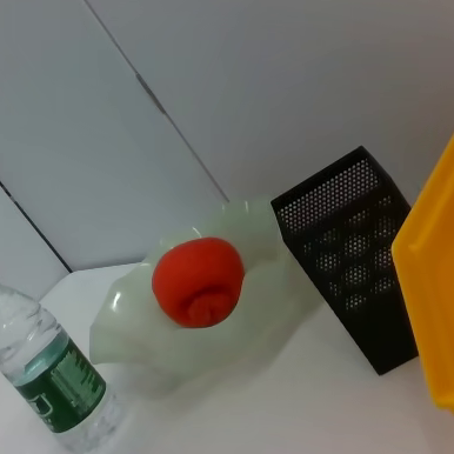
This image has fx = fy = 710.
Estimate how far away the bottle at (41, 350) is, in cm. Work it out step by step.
Physical size ≈ 5.9 cm
Opposite edges: (7, 379), (65, 332)
Apparent size = √((65 - 7)² + (379 - 332)²) = 75 px
Depth = focal length × physical size / apparent size = 710 × 5.9 / 75 = 55.9 cm
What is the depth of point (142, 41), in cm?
65.5
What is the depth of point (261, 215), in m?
0.659
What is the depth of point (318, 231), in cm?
42.1
